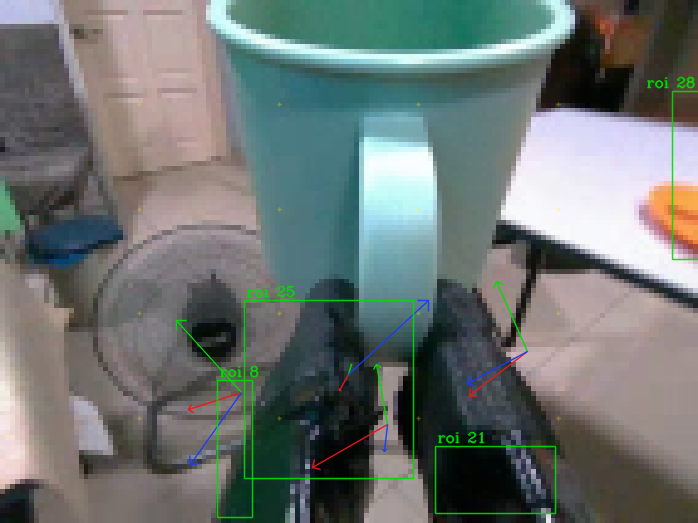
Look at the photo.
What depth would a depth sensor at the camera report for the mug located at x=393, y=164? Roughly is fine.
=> 7 centimeters or so.
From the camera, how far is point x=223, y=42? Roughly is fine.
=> Around 9 centimeters.
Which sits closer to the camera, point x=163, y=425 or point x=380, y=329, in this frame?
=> It looks like point x=380, y=329 is nearer.
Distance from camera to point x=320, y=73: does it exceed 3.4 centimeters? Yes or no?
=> yes
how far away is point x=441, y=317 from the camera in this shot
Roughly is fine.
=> Looks like 8 centimeters.
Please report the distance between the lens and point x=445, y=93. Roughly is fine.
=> Around 8 centimeters.
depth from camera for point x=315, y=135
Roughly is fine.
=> That's 9 centimeters.
